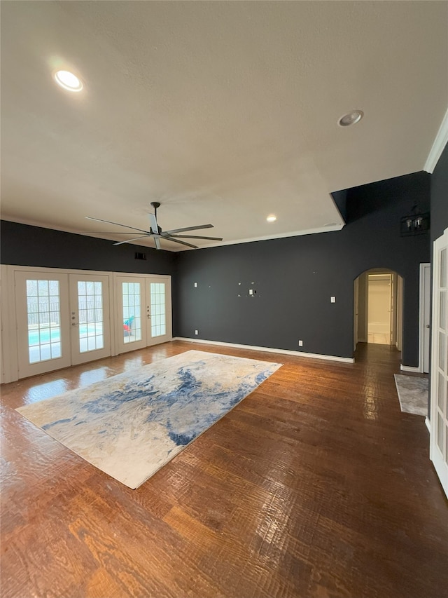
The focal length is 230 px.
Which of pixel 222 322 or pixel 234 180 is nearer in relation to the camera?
pixel 234 180

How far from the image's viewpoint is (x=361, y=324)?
23.6ft

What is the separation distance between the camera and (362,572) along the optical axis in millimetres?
1302

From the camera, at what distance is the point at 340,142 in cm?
212

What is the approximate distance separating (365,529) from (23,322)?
5.62 m

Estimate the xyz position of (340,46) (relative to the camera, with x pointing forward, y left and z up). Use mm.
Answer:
(1284, -645, 1395)

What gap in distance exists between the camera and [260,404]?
3273 millimetres

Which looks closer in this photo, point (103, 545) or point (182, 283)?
point (103, 545)

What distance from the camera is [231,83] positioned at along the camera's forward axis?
150 centimetres

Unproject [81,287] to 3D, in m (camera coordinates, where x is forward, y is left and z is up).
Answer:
(5.30, 3.26, 0.26)

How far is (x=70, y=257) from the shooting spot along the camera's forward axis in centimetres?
512

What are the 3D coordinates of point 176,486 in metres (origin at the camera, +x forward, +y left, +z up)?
(1.92, 0.40, -1.54)

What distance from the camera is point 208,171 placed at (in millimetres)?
2605

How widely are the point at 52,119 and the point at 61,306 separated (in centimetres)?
411

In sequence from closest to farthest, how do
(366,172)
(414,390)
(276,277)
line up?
(366,172) < (414,390) < (276,277)

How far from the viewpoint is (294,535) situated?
1513 millimetres

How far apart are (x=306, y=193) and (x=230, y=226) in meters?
1.94

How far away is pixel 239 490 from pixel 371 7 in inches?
121

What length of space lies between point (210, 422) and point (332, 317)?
3721mm

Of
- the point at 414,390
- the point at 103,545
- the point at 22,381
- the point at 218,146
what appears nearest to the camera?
the point at 103,545

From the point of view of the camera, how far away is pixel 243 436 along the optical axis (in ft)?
8.41

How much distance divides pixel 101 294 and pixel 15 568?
197 inches

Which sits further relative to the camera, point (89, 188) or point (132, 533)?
point (89, 188)
